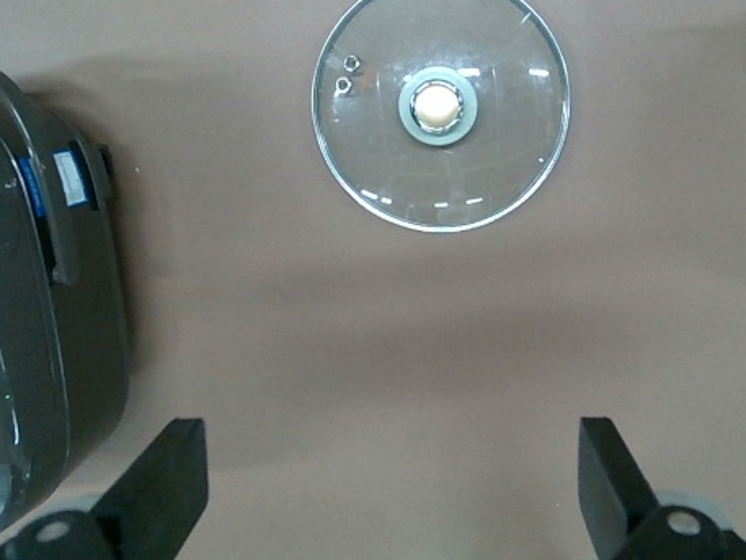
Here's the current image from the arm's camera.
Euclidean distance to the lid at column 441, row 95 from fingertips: 15.9in
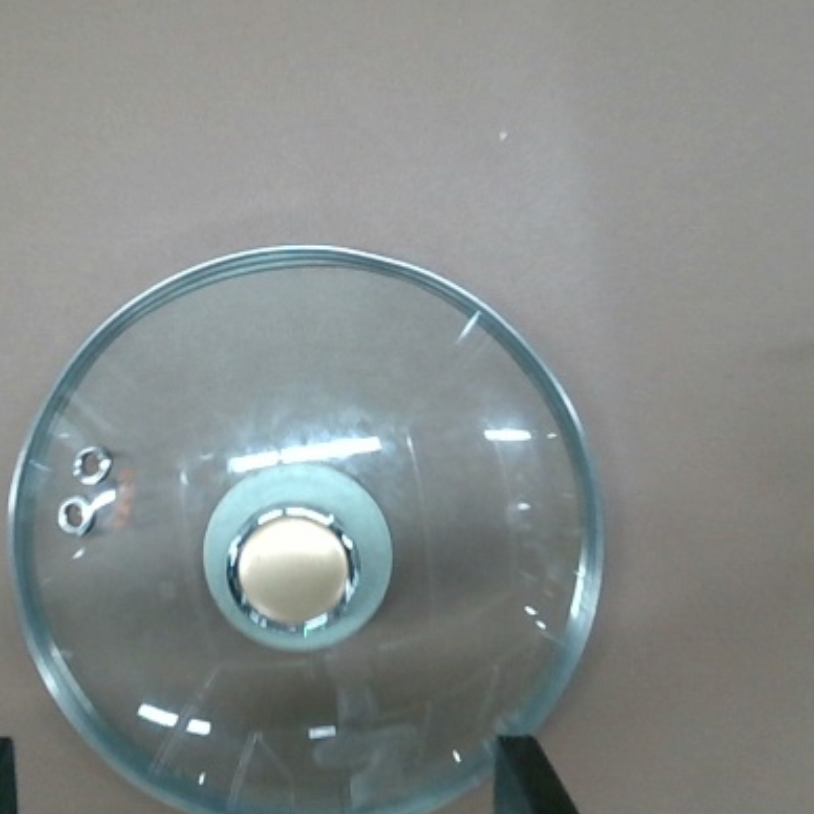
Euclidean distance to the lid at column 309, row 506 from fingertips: 5.3in
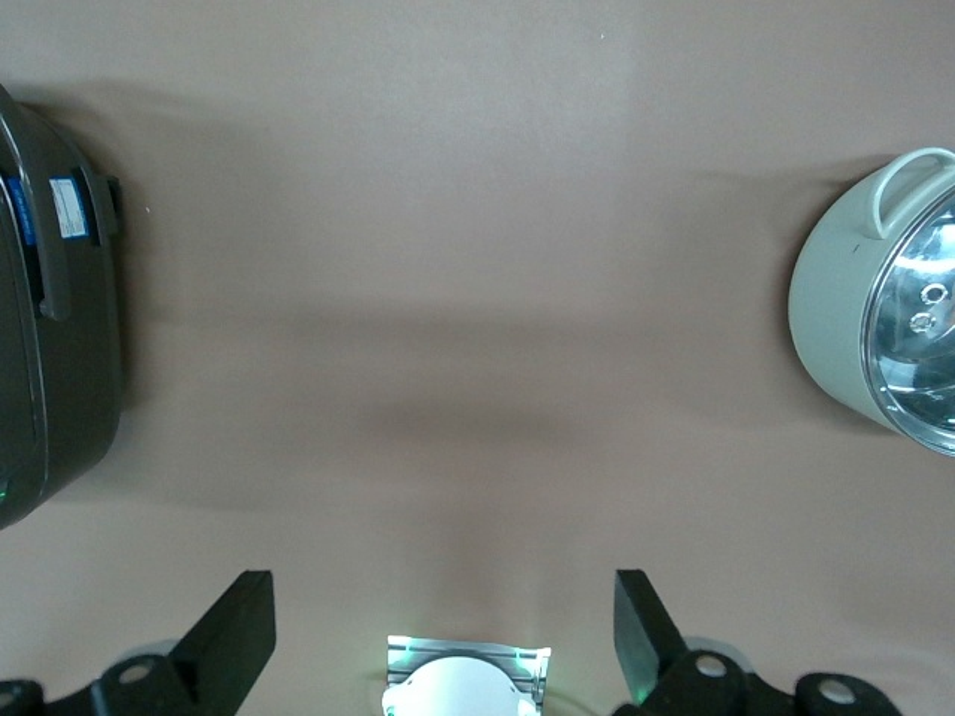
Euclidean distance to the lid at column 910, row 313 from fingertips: 17.5in
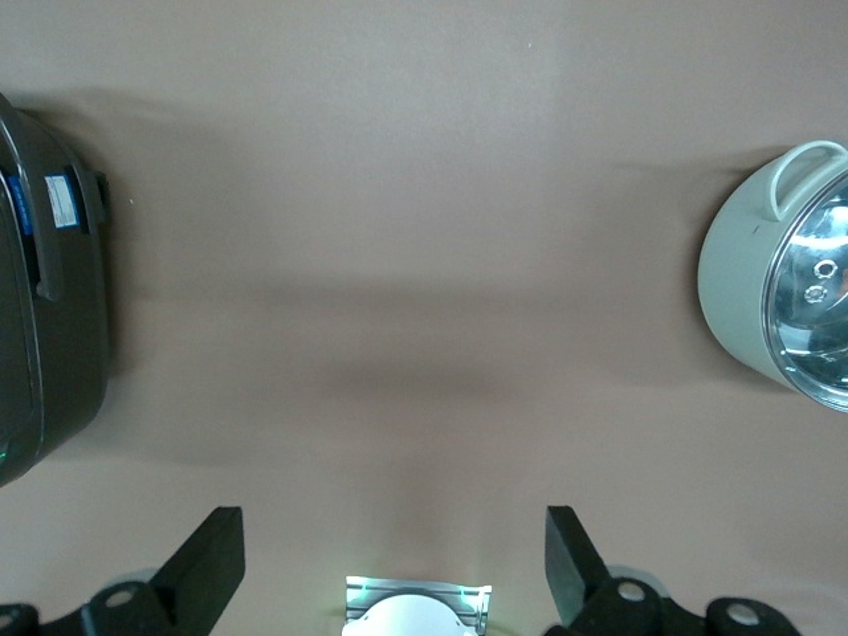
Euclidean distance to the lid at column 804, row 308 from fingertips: 17.6in
